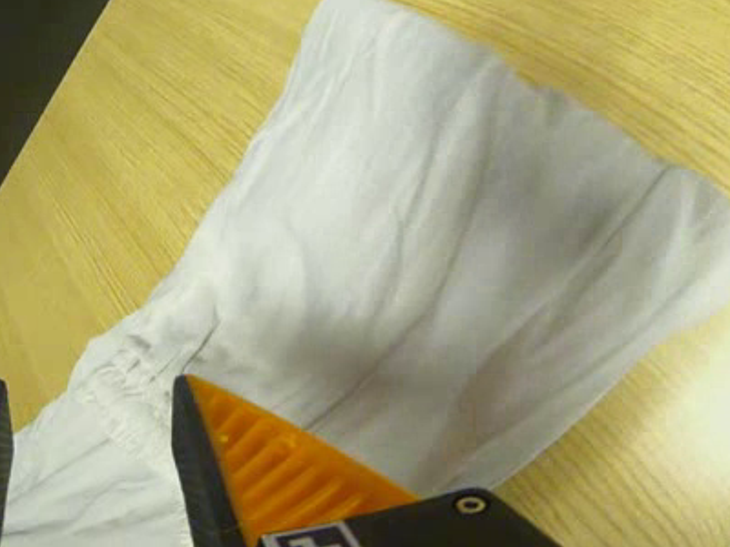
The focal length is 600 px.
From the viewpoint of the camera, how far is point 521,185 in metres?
0.22

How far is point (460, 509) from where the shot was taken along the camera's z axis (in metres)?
0.10

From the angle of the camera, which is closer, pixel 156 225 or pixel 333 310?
pixel 333 310

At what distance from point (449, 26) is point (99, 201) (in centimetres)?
28.0

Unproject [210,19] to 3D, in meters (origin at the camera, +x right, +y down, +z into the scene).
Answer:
(-0.095, -0.193, 0.349)

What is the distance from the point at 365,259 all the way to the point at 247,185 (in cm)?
8.8

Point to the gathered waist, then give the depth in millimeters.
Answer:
[141,371], 300 millimeters

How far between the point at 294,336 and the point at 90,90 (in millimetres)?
300

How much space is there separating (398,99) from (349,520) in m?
0.20

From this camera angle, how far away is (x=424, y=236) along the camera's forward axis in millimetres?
234

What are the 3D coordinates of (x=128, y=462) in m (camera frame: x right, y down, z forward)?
(-0.120, 0.128, 0.305)

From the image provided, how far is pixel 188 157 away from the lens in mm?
353

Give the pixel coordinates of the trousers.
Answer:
(453, 274)

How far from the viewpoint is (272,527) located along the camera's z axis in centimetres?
9.9

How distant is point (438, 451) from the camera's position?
22.3 cm

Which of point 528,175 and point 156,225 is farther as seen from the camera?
point 156,225

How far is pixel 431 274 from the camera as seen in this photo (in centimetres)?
23.2

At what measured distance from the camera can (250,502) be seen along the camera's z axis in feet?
0.35
